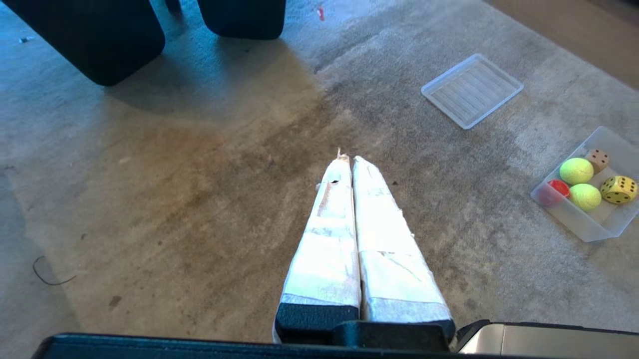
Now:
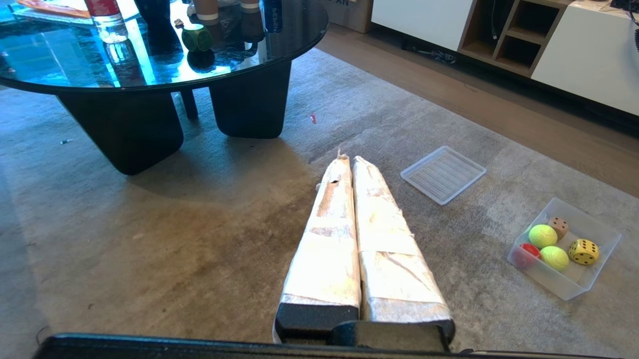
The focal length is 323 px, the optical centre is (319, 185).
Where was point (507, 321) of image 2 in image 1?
[519, 262]
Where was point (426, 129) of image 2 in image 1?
[457, 31]
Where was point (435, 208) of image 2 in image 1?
[457, 132]
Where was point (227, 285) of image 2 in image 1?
[225, 217]
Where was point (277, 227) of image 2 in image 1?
[277, 152]
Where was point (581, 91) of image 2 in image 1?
out of view
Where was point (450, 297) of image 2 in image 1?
[462, 236]
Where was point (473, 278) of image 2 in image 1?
[489, 216]
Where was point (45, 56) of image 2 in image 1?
out of view
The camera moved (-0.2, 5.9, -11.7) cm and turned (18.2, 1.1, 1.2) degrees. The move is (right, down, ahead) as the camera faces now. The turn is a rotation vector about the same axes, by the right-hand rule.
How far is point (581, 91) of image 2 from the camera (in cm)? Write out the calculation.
Same point in image 1: out of view, so can't triangulate
Depth ≈ 136.2 cm
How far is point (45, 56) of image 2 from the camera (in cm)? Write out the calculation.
Same point in image 1: out of view, so can't triangulate
Depth ≈ 71.7 cm
